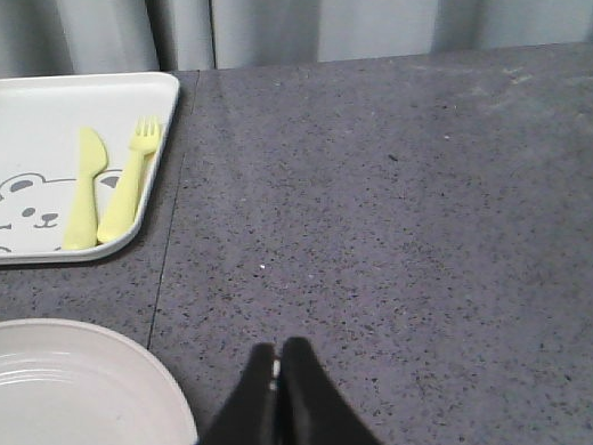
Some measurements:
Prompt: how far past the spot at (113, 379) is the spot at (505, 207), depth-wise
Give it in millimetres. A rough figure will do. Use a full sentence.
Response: The difference in camera distance, the spot at (505, 207) minus the spot at (113, 379), is 114 mm.

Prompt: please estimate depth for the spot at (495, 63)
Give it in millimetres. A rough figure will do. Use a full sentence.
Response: The spot at (495, 63) lies at roughly 575 mm from the camera.

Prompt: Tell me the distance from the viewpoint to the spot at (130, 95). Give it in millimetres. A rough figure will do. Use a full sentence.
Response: As far as I can tell, the spot at (130, 95) is 539 mm from the camera.

